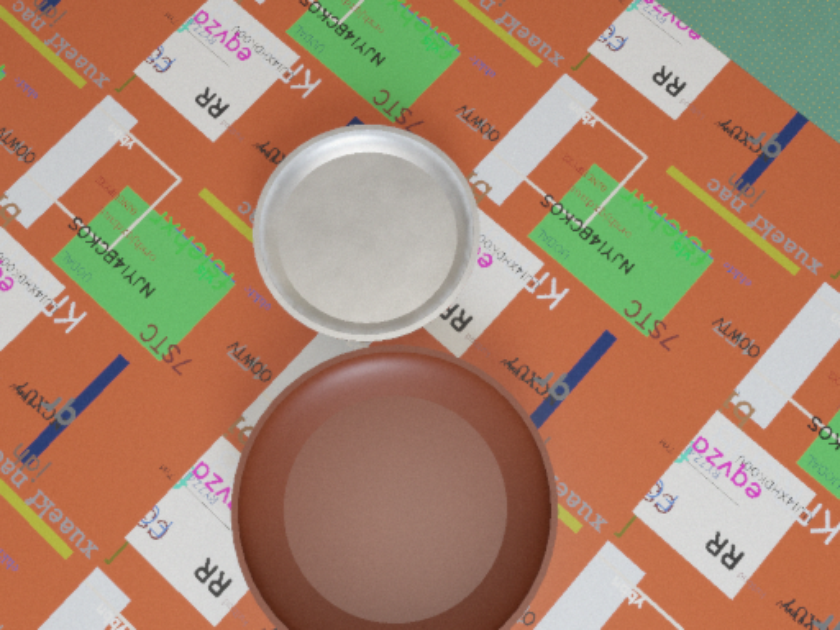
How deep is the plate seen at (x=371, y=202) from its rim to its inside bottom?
0.5 inches

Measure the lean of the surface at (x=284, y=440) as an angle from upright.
63 degrees

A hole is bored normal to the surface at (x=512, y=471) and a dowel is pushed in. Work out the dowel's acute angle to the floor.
67 degrees

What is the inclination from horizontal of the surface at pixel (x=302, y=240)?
0 degrees

